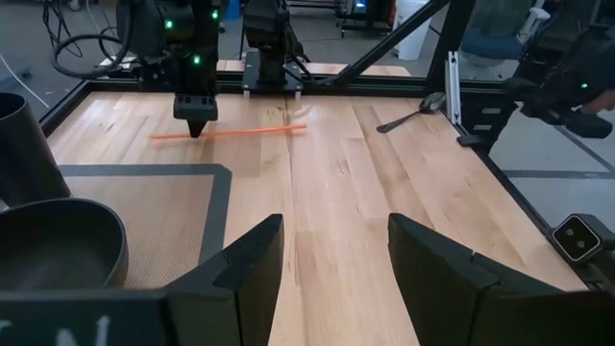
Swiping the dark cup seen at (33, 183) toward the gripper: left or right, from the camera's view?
right

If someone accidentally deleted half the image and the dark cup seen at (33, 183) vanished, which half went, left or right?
left

